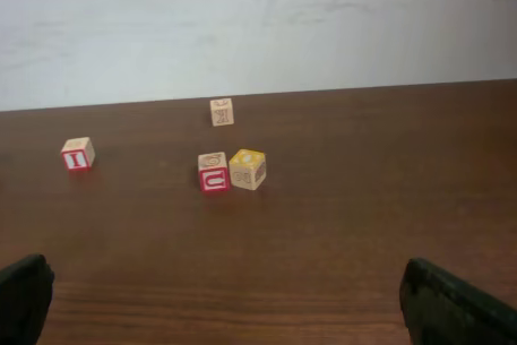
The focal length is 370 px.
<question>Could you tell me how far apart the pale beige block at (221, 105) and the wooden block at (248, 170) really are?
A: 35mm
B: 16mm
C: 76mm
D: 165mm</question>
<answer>D</answer>
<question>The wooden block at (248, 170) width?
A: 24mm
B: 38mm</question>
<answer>B</answer>
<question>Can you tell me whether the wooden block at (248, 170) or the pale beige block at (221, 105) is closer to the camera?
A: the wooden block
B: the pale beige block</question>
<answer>A</answer>
